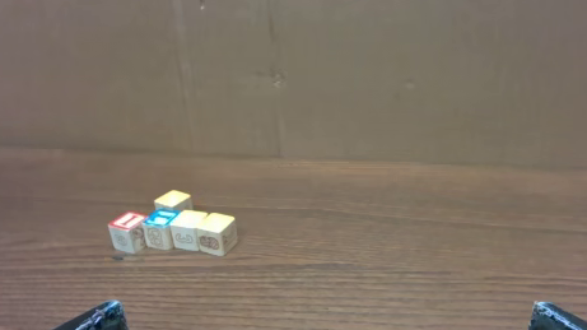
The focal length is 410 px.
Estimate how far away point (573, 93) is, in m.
0.545
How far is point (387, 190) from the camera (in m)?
0.549
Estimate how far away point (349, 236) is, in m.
0.454
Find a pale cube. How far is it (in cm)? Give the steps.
Location: (182, 226)
Opposite edges: (181, 249), (191, 210)
Size in the image = sqrt((191 - 181)^2 + (249 - 210)^2) = 40 px
True size ≈ 4.1 cm
Distance = focal length * true size / size in the image = 410 * 4.1 / 40 = 42.0 cm
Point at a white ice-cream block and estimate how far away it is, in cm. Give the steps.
Location: (217, 229)
Opposite edges: (216, 213), (216, 255)
Size in the image = 255 - 213 = 42 px
True size ≈ 4.4 cm
Distance = focal length * true size / size in the image = 410 * 4.4 / 42 = 43.0 cm
